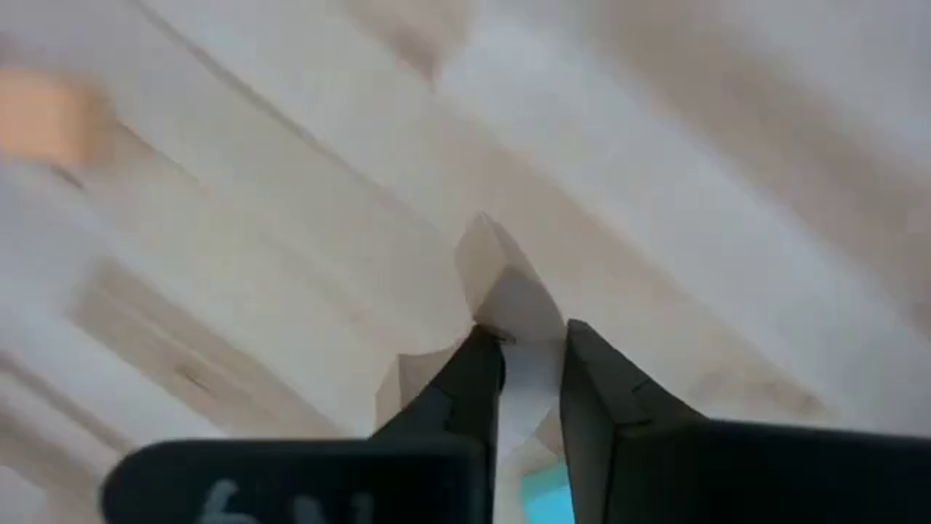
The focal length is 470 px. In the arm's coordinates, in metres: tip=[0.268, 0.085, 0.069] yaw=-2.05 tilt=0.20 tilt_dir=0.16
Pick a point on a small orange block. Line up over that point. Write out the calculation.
Small orange block: pixel (50, 106)
Spot straight below the gripper: (516, 345)
Offset right in the image: about -0.176 m
Offset up in the image: about 0.064 m
Image right, in the arm's axes = (cos(yaw), sin(yaw)) = (cos(-2.05), sin(-2.05)) = (-0.461, -0.887)
Image up, in the arm's axes = (-sin(yaw), cos(yaw)) = (0.887, -0.461)
Move = offset right * image right + offset up * image up = -0.176 * (-0.461, -0.887) + 0.064 * (0.887, -0.461) = (0.138, 0.127) m
Target = tip + move = (0.268, 0.085) + (0.138, 0.127) = (0.406, 0.212) m
Distance to move = sqrt(0.138^2 + 0.127^2) = 0.188 m
Lined up before moving (within 0.02 m)? 0.188 >= 0.02, so no
